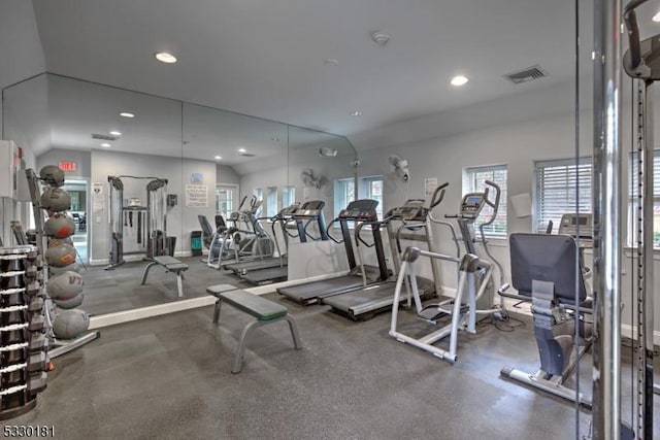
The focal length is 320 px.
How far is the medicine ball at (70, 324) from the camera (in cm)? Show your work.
Edges: (52, 324), (89, 324)
Physical size ≈ 33.8 cm
Apparent size = 89 − 52 = 37 px
Distance from the camera = focal length × physical size ÷ apparent size = 320 × 33.8 ÷ 37 = 292.3 cm
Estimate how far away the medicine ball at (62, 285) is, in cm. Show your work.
Edges: (47, 285), (83, 285)
Physical size ≈ 32.4 cm
Apparent size = 83 − 47 = 36 px
Distance from the camera = focal length × physical size ÷ apparent size = 320 × 32.4 ÷ 36 = 288.0 cm
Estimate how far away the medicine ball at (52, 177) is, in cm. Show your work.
Edges: (39, 175), (64, 175)
Physical size ≈ 23.8 cm
Apparent size = 64 − 39 = 25 px
Distance from the camera = focal length × physical size ÷ apparent size = 320 × 23.8 ÷ 25 = 304.6 cm
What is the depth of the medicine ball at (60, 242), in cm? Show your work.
Edges: (47, 241), (73, 241)
Physical size ≈ 24.4 cm
Apparent size = 73 − 47 = 26 px
Distance from the camera = focal length × physical size ÷ apparent size = 320 × 24.4 ÷ 26 = 300.3 cm
